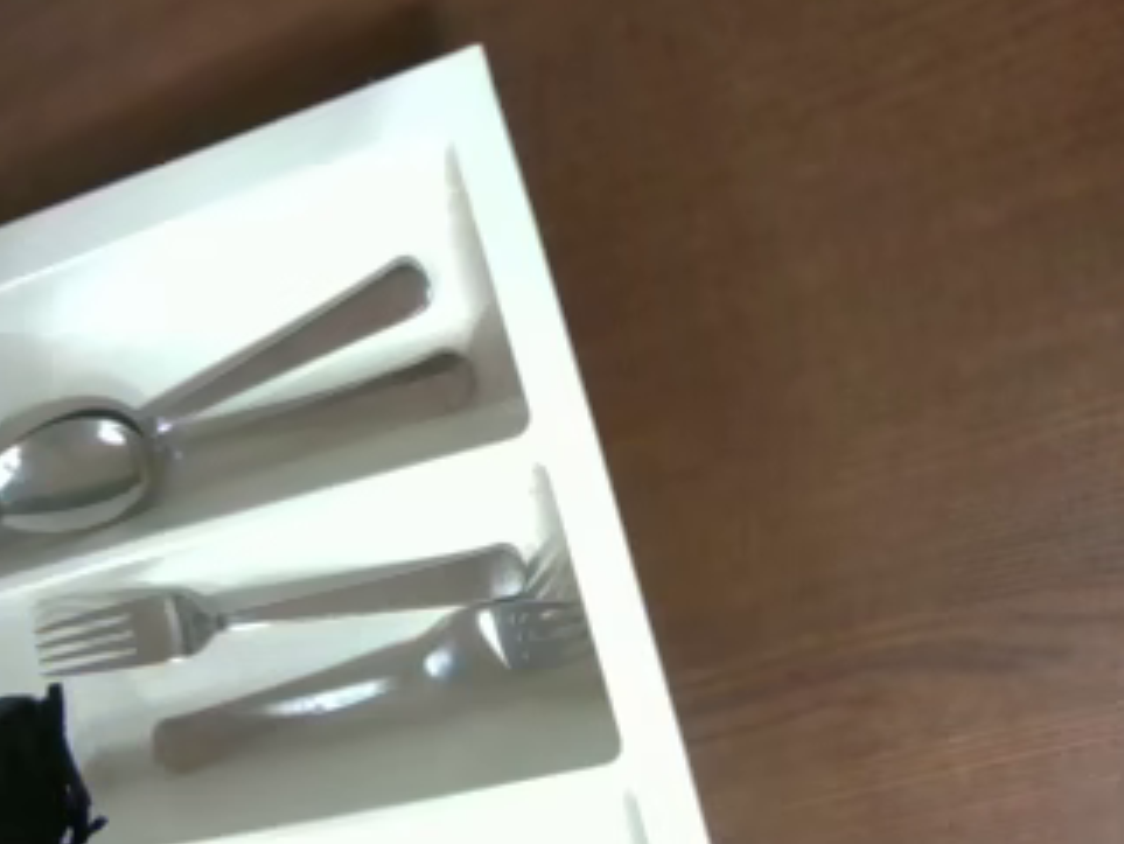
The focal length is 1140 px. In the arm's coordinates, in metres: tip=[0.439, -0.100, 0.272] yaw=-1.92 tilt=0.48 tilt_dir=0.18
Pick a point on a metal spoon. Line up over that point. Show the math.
Metal spoon: at (71, 464)
Going straight down, the gripper lands at: (828, 433)
Error right in the image: about -0.271 m
Error up in the image: about -0.018 m
Image right, in the arm's axes = (cos(yaw), sin(yaw)) = (cos(-1.92), sin(-1.92)) = (-0.342, -0.940)
Image up, in the arm's axes = (-sin(yaw), cos(yaw)) = (0.940, -0.342)
Move = error right * image right + error up * image up = -0.271 * (-0.342, -0.940) + (-0.018) * (0.940, -0.342) = (0.076, 0.261) m
Goal = tip + move = (0.439, -0.100) + (0.076, 0.261) = (0.515, 0.161) m
Length of the move = sqrt(0.076^2 + 0.261^2) = 0.272 m
Lined up already (within 0.02 m)? 0.272 >= 0.02, so no
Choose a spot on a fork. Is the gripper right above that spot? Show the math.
Fork: at (148, 628)
Going straight down, the gripper lands at: (828, 433)
Error right in the image: about -0.248 m
Error up in the image: about -0.081 m
Image right, in the arm's axes = (cos(yaw), sin(yaw)) = (cos(-1.92), sin(-1.92)) = (-0.342, -0.940)
Image up, in the arm's axes = (-sin(yaw), cos(yaw)) = (0.940, -0.342)
Move = error right * image right + error up * image up = -0.248 * (-0.342, -0.940) + (-0.081) * (0.940, -0.342) = (0.009, 0.261) m
Goal = tip + move = (0.439, -0.100) + (0.009, 0.261) = (0.448, 0.161) m
Length of the move = sqrt(0.009^2 + 0.261^2) = 0.261 m
Lined up (within 0.02 m)? 0.261 >= 0.02, so no
